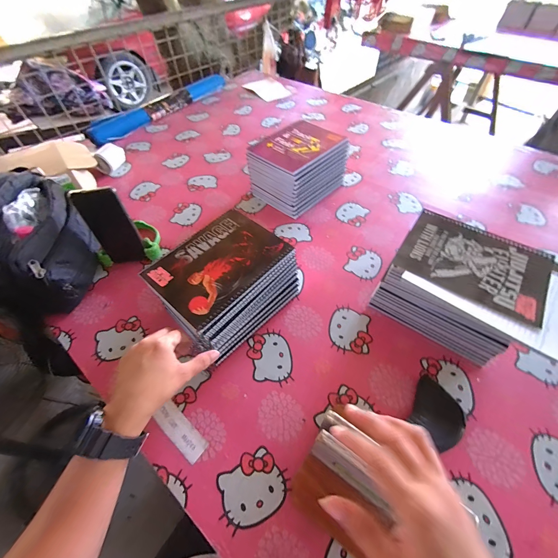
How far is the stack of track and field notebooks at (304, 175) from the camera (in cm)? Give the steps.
Edge pixels: (246, 163), (346, 163)
Physical size ≈ 25.0 cm
Apparent size = 346 - 246 = 100 px
Focal length ≈ 270 px
Distance from the camera = focal length · physical size / apparent size = 270 · 25.0 / 100 = 67.5 cm
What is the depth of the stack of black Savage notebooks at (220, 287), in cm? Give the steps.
Edge pixels: (183, 330), (287, 242)
Physical size ≈ 23.4 cm
Apparent size = √((287 - 183)² + (330 - 242)²) = 136 px
Distance from the camera = focal length · physical size / apparent size = 270 · 23.4 / 136 = 46.5 cm
